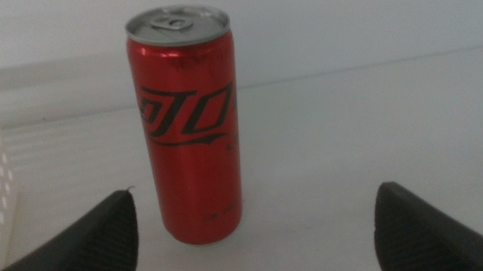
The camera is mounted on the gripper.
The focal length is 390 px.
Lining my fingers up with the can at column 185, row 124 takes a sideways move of 3 centimetres to the left.
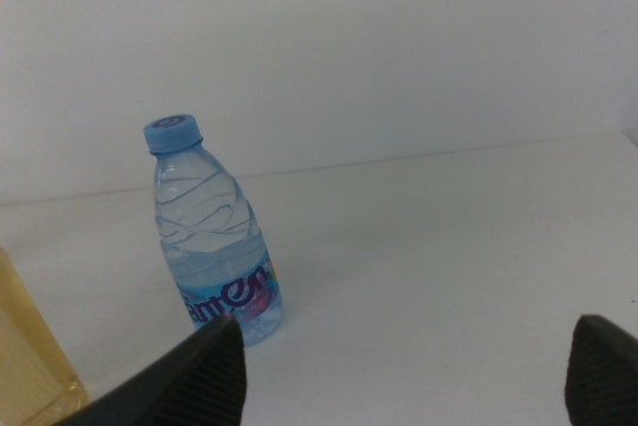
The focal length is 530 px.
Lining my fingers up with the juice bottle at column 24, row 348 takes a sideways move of 22 centimetres to the left.
